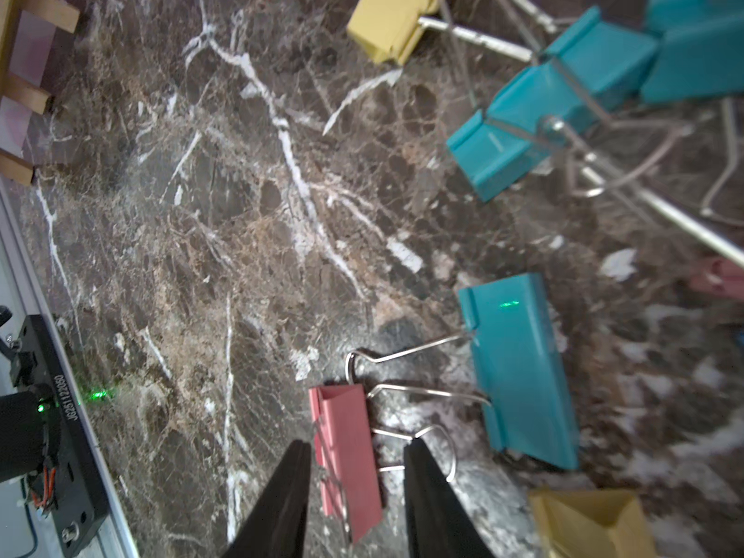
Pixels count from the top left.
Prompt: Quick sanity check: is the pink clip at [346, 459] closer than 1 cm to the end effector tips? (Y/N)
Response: N

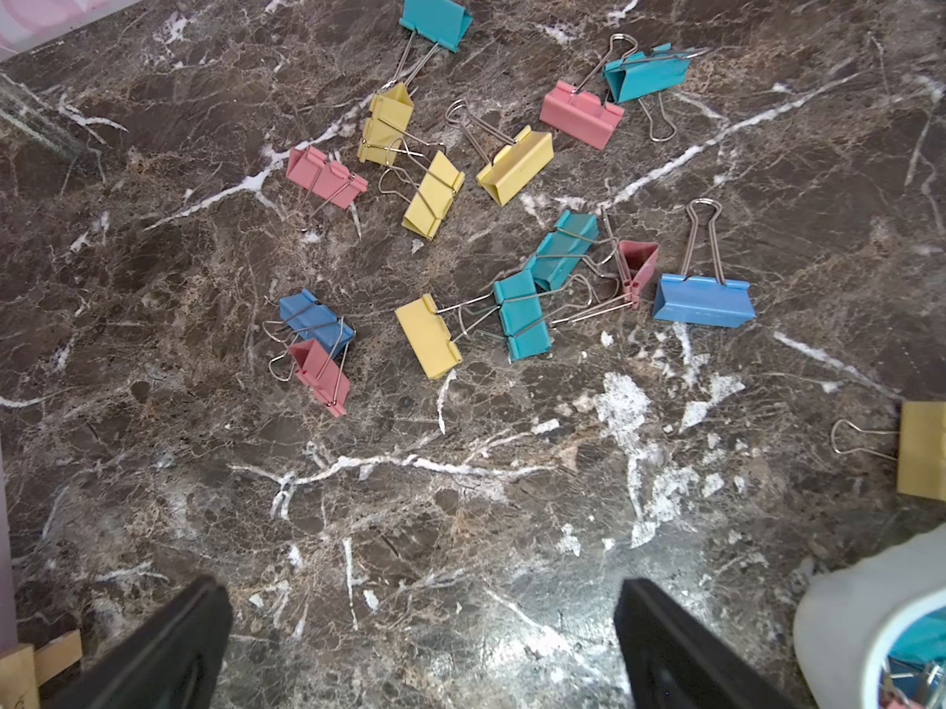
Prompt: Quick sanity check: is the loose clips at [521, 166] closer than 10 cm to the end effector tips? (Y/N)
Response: N

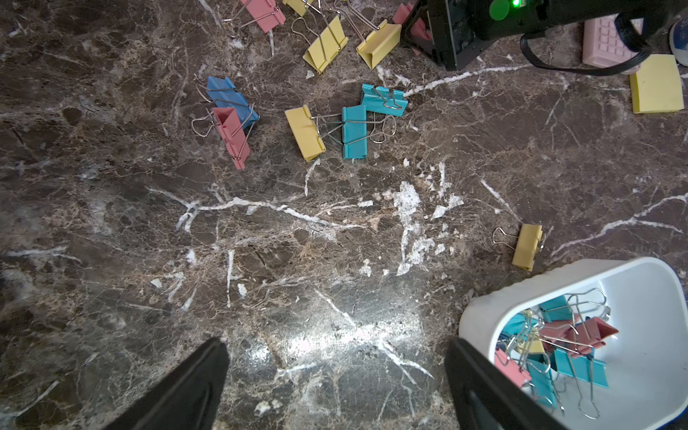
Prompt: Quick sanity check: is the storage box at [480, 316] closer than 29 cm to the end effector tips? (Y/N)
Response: Y

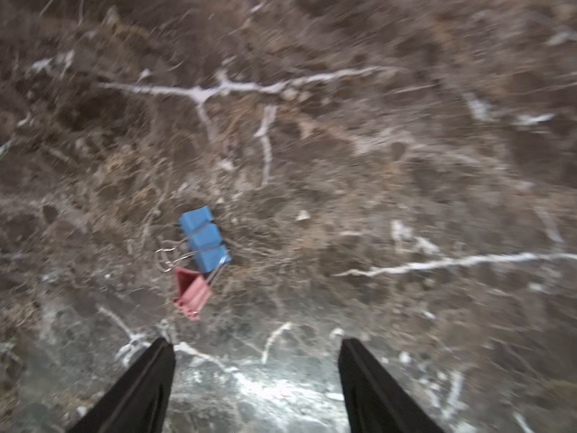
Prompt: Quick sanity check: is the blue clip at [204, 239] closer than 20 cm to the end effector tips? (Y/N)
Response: Y

